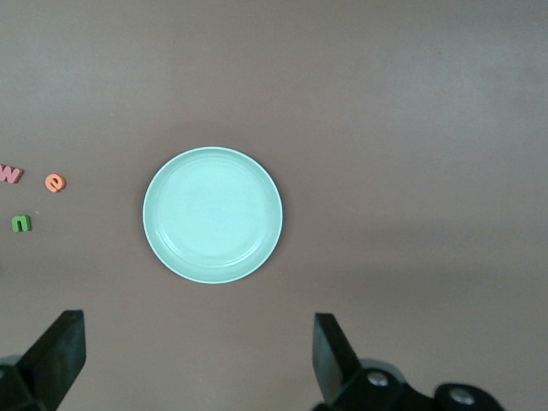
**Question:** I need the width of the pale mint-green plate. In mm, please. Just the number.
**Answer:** 198

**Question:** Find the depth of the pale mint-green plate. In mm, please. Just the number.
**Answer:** 570

